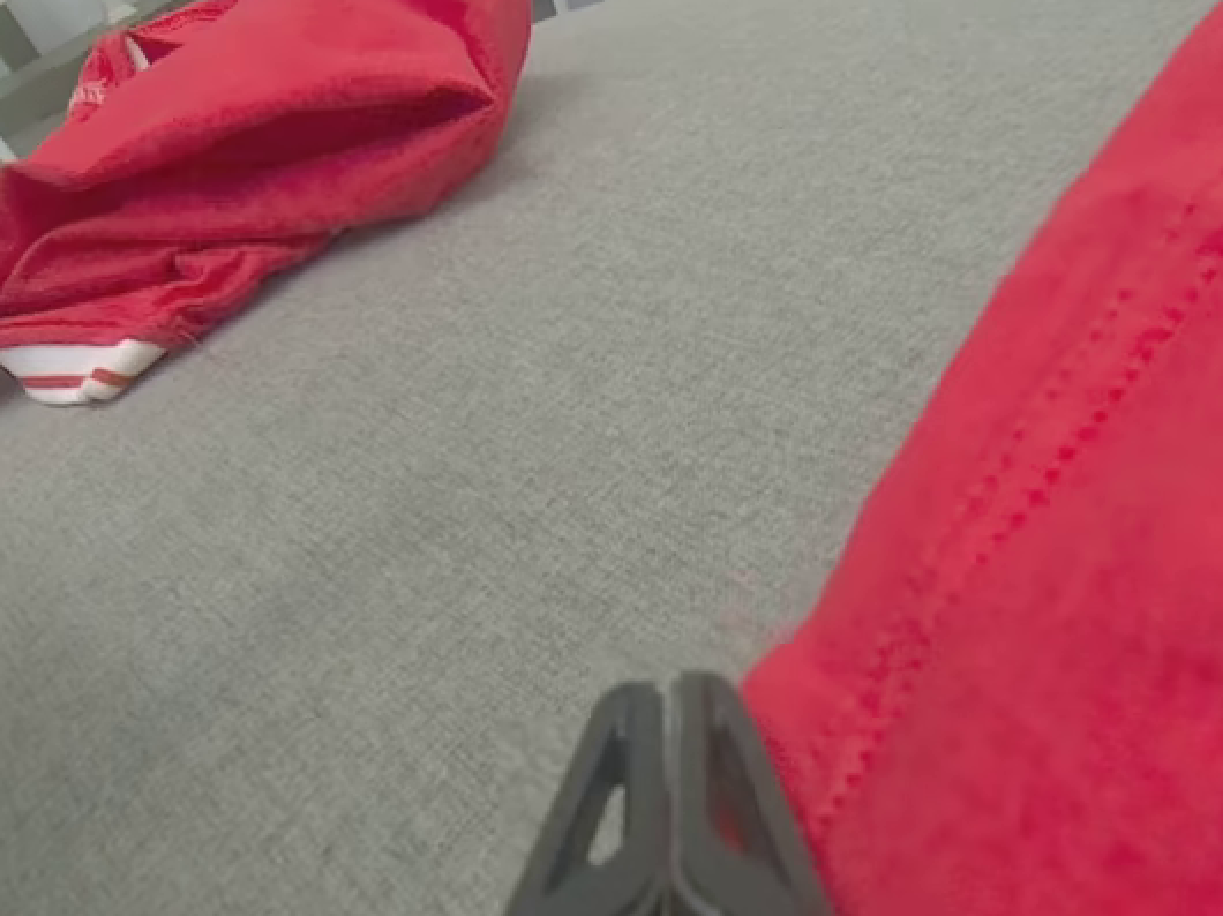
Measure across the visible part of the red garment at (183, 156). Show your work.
Real size: about 6.4 cm
Endpoints: (138, 75), (256, 286)
Size in pixels = sqrt((256 - 138)^2 + (286 - 75)^2) = 242 px
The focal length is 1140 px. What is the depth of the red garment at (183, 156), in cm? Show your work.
Depth = focal length * real size / size in pixels = 1140 * 6.4 / 242 = 30.1 cm
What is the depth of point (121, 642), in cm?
21.1
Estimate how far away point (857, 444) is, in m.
0.169
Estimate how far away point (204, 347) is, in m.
0.300
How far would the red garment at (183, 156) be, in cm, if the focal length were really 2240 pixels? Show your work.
Depth = focal length * real size / size in pixels = 2240 * 6.4 / 242 = 59.2 cm
